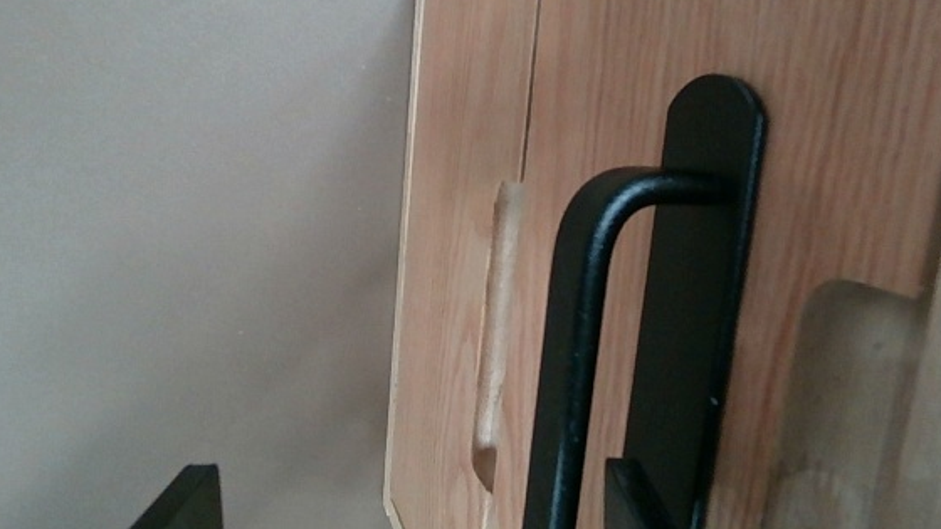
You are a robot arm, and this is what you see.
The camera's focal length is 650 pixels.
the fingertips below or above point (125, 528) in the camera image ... Above.
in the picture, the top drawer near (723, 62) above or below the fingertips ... Above.
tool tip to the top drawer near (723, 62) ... 11.6 cm.
